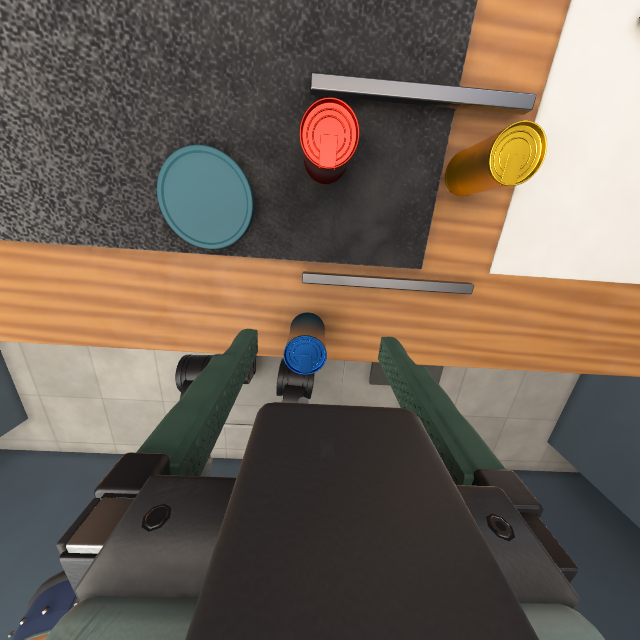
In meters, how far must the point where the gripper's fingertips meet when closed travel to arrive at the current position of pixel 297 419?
0.124

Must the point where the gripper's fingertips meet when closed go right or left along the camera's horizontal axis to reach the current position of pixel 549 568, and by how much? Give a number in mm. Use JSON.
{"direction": "right", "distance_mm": 41}

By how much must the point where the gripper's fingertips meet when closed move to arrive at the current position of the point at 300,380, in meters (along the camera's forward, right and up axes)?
(0.548, -0.055, -0.156)

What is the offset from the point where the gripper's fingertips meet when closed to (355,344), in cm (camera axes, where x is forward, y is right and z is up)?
(19.2, 5.1, -1.9)

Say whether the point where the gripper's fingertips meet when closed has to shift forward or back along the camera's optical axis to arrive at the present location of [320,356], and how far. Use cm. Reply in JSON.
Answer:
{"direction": "forward", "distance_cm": 11.2}

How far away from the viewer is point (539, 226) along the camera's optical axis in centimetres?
30.5

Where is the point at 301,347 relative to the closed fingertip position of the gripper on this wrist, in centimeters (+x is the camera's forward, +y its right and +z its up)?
(10.8, -2.0, -1.4)

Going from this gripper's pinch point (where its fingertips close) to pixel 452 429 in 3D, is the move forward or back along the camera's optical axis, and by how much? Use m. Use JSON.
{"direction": "back", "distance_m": 0.079}

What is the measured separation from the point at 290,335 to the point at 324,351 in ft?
0.146

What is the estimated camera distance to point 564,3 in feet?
0.783

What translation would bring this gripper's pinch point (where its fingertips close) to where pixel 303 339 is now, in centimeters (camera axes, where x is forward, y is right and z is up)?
(10.5, -1.7, -0.5)

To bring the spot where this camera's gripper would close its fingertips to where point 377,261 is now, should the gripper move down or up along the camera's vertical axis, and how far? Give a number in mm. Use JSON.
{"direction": "up", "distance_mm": 89}

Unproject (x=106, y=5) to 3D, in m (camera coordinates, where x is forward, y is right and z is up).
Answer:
(0.229, -0.194, 0.286)

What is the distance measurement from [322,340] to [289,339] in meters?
0.037

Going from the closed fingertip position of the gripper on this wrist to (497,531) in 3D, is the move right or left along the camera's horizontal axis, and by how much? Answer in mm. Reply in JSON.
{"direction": "right", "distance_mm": 35}

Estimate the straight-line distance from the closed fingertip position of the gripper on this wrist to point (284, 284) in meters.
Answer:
0.178

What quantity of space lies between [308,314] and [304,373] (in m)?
0.086

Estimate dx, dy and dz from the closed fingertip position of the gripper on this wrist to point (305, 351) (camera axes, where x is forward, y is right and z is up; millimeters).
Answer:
(110, -15, -19)

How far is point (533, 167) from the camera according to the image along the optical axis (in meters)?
0.219

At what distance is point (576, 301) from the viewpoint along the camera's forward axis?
1.122ft
